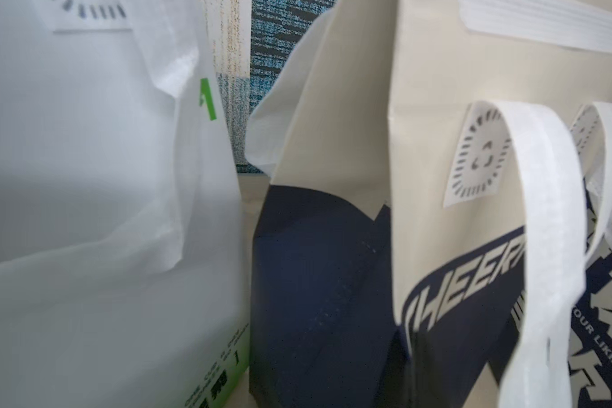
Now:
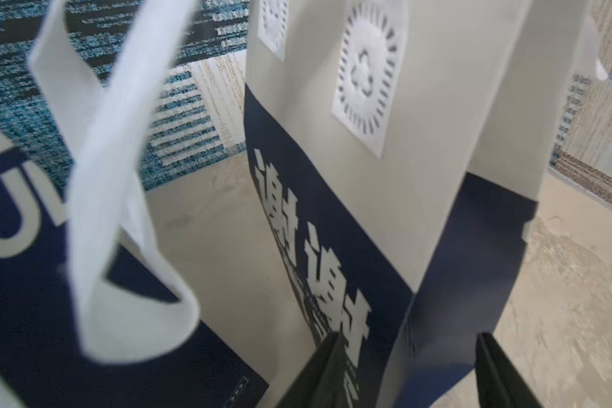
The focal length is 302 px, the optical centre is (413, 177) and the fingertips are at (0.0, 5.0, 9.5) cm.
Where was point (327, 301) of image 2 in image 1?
out of view
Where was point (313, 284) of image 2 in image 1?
[603, 299]
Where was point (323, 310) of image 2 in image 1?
[606, 321]
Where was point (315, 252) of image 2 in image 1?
out of view
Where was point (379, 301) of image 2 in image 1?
out of view
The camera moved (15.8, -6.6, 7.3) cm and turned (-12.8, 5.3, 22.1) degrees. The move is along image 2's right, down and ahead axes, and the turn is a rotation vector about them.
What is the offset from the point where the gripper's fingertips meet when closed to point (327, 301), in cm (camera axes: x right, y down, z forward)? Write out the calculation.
Match in image 1: out of view, so can't triangulate
Depth by eye ≈ 12.2 cm
Right of the camera ≈ -3.5 cm
Down from the camera ≈ 4.7 cm
Offset = (right, down, depth) - fingertips = (-3.5, 4.7, 12.2) - (0.0, 5.0, 9.5) = (-3.5, -0.3, 2.7) cm
Between the fingers? no
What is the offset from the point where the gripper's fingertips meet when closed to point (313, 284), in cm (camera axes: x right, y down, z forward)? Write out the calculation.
Match in image 1: (603, 299)
Lens distortion: small
Without the rotation = (603, 299) rotated by (12.8, -5.3, -22.1) degrees = (577, 156)
Parallax in x = 577 - 313 = 264 px
Pixels from centre = 577 - 413 = 164 px
Depth = (focal length * move right - pixels from centre * move ahead) / parallax = (302 * 15.8 - 164 * 7.3) / 264 = (4771.6 - 1197.2) / 264 = 3574.4 / 264 = 13.5 cm
Right of the camera ≈ -4.5 cm
Down from the camera ≈ 4.5 cm
Offset = (right, down, depth) - fingertips = (-4.5, 4.5, 13.5) - (0.0, 5.0, 9.5) = (-4.5, -0.5, 4.0) cm
Between the fingers? no
